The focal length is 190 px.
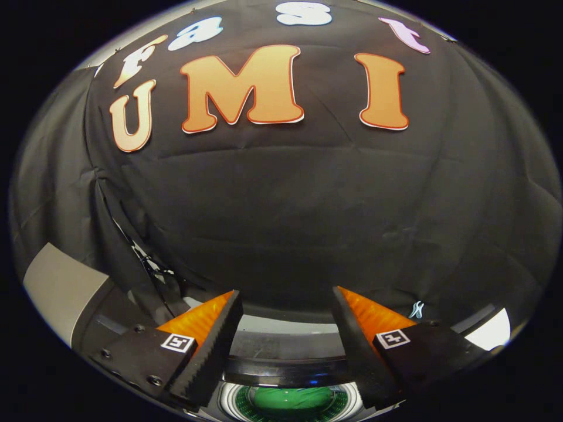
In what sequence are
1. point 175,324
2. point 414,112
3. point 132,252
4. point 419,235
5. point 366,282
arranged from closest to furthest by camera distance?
1. point 175,324
2. point 414,112
3. point 419,235
4. point 366,282
5. point 132,252

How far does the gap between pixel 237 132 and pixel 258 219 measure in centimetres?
34.2

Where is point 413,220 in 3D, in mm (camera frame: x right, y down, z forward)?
(481, 35, 585)

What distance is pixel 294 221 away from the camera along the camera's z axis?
64.9 centimetres

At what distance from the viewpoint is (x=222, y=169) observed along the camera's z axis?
600mm

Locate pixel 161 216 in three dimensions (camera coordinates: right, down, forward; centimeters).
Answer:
(-56.5, 2.4, 78.1)

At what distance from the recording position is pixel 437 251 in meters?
0.623

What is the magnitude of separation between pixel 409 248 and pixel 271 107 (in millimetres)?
775

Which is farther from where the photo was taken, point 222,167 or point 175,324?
point 222,167

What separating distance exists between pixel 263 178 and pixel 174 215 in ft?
1.518

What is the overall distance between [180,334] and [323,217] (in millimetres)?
588

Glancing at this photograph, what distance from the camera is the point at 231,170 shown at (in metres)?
0.597

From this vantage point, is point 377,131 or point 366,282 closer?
point 377,131

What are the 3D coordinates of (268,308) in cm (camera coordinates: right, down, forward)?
(-7.6, 63.9, 96.8)

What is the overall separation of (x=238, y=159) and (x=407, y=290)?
1056 mm

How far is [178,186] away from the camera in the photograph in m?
0.666

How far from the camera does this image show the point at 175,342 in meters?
0.059

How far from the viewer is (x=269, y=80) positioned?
17.07 inches

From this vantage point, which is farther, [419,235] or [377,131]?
[419,235]

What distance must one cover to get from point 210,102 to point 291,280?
857 millimetres

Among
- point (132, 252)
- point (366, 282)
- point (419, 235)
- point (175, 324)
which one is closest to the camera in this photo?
point (175, 324)

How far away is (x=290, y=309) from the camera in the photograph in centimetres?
93.4

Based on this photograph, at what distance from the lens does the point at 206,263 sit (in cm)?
86.5
